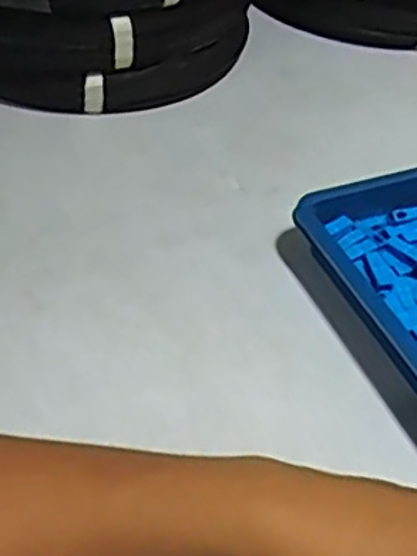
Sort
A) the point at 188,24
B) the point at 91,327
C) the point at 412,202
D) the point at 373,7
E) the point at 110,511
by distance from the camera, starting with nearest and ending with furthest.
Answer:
the point at 110,511
the point at 91,327
the point at 412,202
the point at 188,24
the point at 373,7

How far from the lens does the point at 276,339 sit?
475mm

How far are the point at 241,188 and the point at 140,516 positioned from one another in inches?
12.69

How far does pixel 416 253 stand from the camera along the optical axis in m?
0.507

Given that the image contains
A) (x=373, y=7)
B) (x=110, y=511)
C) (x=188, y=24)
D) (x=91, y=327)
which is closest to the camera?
(x=110, y=511)

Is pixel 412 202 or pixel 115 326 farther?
pixel 412 202

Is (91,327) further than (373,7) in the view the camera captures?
No

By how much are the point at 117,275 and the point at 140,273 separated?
1.4 cm

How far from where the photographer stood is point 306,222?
1.657 ft

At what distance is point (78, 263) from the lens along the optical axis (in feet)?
1.601

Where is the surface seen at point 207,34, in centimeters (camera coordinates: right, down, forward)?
(-0.1, -19.1, 61.0)

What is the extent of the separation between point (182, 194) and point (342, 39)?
10.43 inches

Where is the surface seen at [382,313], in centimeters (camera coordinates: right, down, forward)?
(10.0, 1.9, 47.0)

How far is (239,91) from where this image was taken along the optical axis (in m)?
0.654

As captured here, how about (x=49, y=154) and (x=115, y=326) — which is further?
(x=49, y=154)

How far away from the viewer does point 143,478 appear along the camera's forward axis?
303 millimetres

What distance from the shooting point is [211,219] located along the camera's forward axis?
0.541 m

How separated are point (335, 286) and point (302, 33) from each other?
11.80 inches

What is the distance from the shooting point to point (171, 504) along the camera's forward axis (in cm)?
29.3

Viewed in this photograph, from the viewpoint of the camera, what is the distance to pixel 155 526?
0.291 m

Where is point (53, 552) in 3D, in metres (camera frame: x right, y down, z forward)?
(-0.054, 0.094, 0.296)

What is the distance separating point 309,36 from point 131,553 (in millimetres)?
527

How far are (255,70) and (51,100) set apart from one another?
7.09 inches
